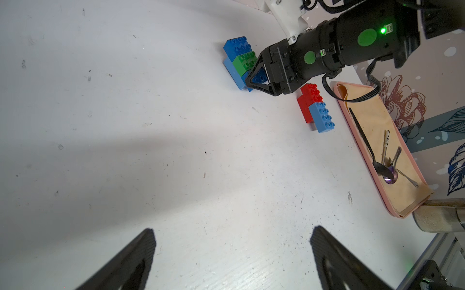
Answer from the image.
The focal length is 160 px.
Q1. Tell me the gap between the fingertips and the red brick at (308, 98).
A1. 364 mm

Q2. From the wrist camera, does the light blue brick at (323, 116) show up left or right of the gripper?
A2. right

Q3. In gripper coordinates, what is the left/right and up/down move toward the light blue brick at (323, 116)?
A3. right by 202 mm, down by 27 mm

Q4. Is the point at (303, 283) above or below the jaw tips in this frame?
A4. below

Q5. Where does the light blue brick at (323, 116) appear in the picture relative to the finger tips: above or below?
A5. above

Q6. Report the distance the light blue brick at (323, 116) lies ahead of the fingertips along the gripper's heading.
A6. 279 mm

